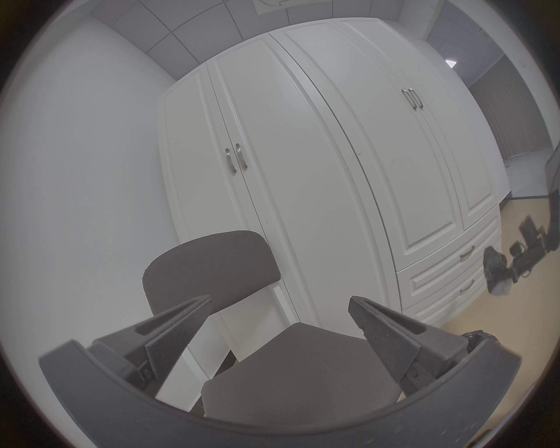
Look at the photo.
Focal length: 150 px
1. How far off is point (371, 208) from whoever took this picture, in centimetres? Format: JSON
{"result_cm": 45.7}
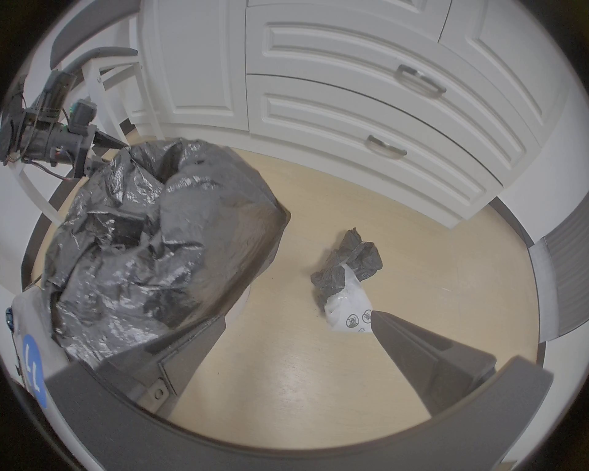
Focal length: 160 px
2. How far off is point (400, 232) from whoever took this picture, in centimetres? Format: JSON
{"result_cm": 42.1}
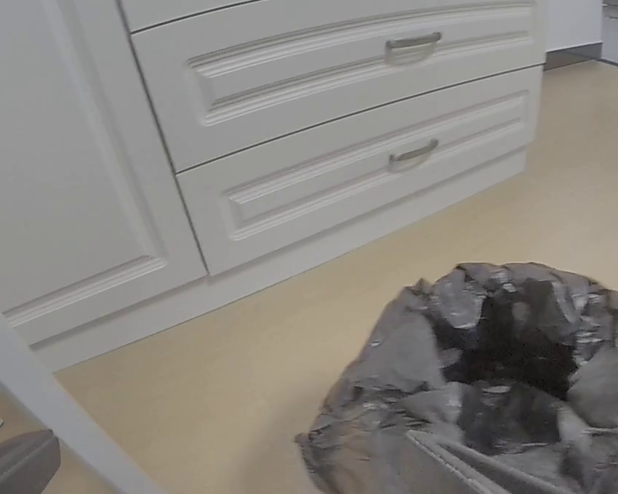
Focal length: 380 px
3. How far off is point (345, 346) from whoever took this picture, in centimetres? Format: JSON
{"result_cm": 54.9}
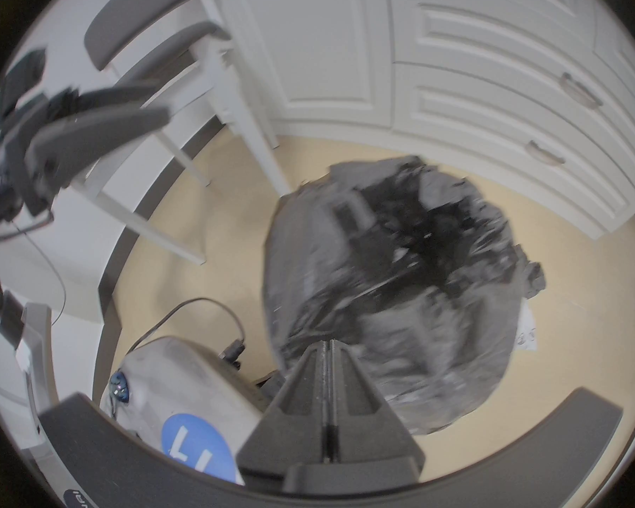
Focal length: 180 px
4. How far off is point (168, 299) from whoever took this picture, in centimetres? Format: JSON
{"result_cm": 50.9}
